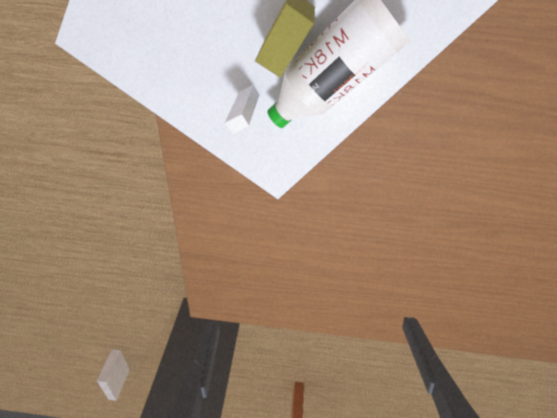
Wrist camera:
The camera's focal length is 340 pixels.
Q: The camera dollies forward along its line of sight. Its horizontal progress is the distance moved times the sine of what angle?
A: ~41°
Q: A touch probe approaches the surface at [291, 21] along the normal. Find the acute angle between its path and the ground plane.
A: ~90°
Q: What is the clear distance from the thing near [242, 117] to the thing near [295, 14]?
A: ~2 in
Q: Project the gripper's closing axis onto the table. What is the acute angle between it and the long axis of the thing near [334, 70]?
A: ~43°
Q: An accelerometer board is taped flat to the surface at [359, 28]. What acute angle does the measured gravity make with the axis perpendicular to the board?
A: ~32°
